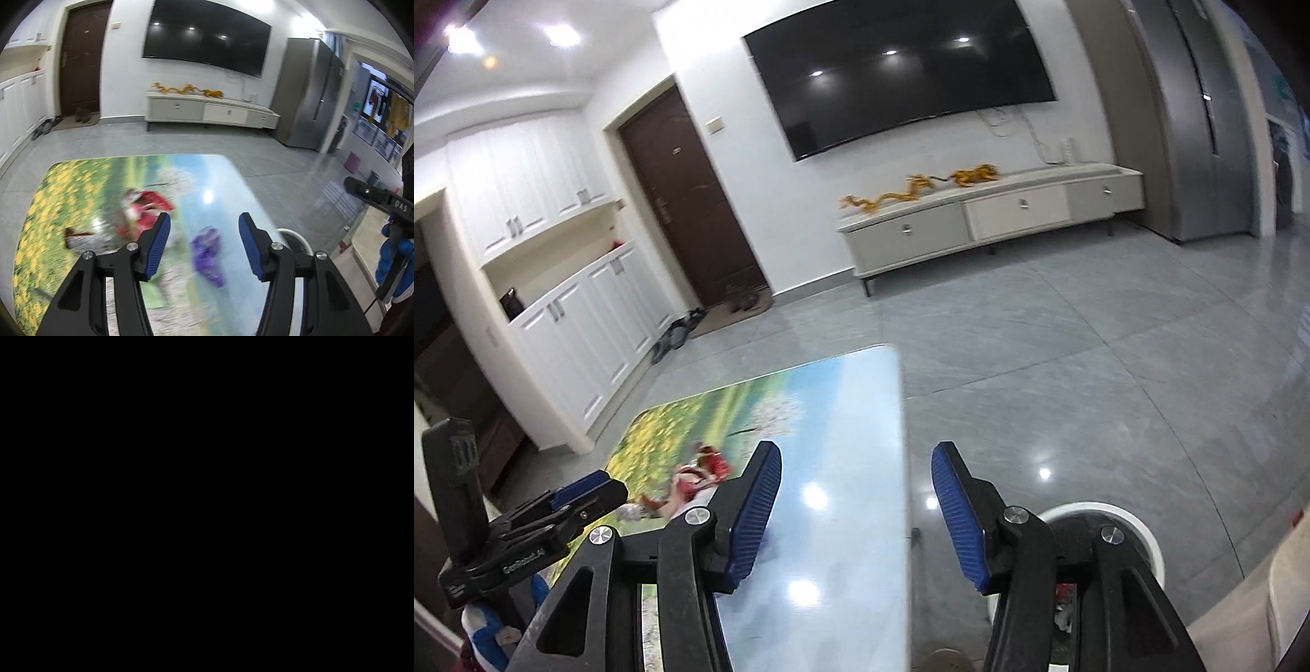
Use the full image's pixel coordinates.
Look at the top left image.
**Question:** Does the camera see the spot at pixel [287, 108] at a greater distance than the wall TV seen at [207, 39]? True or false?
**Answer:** true

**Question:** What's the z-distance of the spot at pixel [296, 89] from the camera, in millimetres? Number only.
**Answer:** 1721

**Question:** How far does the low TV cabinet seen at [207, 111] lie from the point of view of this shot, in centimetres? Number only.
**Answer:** 174.5

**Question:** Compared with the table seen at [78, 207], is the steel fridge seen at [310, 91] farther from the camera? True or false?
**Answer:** true

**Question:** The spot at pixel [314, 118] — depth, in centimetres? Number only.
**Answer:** 189.4

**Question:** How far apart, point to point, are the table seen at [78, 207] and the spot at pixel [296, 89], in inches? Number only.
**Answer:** 97.2

